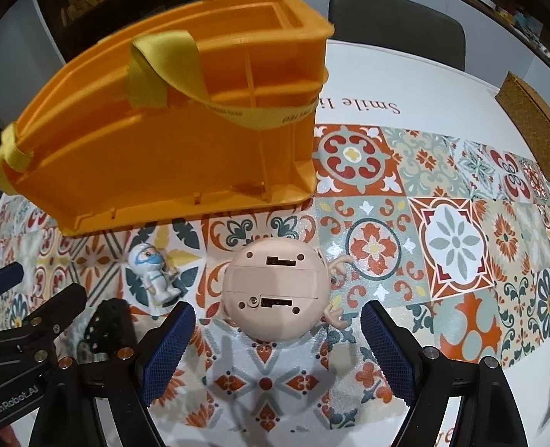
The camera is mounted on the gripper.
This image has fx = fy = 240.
<question>between the spot at (x=316, y=92) and the spot at (x=289, y=410) which is further from camera</question>
<answer>spot at (x=289, y=410)</answer>
<question>Estimate the distance from the camera to the spot at (x=135, y=132). Use centimetres.</question>
<answer>11.1</answer>
<question>What's the depth to the spot at (x=287, y=132) (centimetres)?</question>
<answer>13.8</answer>
<question>What's the z-distance of the pink round toy at (x=276, y=291) from the camera (centimetres)?</question>
<answer>13.9</answer>
